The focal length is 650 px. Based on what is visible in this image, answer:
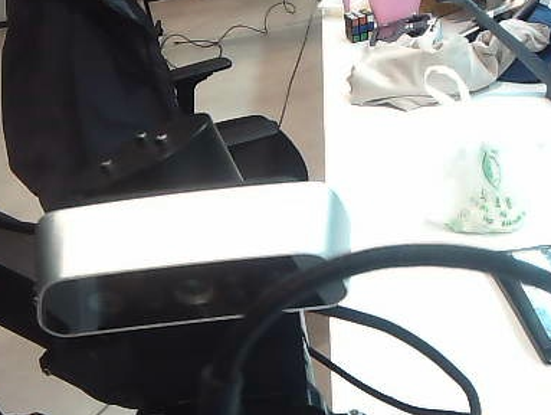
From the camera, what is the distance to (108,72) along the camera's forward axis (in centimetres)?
146.9

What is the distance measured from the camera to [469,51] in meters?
1.234

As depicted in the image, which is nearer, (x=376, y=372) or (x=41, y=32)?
(x=376, y=372)

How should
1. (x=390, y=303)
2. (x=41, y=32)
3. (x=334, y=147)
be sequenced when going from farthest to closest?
(x=41, y=32), (x=334, y=147), (x=390, y=303)

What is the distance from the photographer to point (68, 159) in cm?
156.5

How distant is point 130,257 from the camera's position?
5.72 inches

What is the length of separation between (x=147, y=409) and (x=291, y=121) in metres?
2.859

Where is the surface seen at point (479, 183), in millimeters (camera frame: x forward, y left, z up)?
(860, -266, 30)

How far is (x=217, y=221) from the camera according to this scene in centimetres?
15.0

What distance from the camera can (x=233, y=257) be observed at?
14.4 cm

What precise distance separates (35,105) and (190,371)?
1522mm

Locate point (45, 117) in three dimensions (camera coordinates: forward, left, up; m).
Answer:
(1.570, 0.548, 0.213)

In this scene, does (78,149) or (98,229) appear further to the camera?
(78,149)

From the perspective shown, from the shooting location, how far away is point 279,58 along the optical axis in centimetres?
373.9

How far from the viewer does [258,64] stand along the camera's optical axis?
12.169 feet

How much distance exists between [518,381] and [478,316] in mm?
104

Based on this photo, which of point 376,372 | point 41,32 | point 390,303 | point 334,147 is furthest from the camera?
point 41,32

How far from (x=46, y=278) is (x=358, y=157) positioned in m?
0.986

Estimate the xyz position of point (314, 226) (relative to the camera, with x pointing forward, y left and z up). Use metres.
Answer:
(0.150, -0.009, -0.004)

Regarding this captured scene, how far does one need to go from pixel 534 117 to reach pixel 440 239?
0.397 meters

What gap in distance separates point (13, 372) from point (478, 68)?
1.611 meters

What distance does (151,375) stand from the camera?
0.193 metres

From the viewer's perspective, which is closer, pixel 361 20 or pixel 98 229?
pixel 98 229
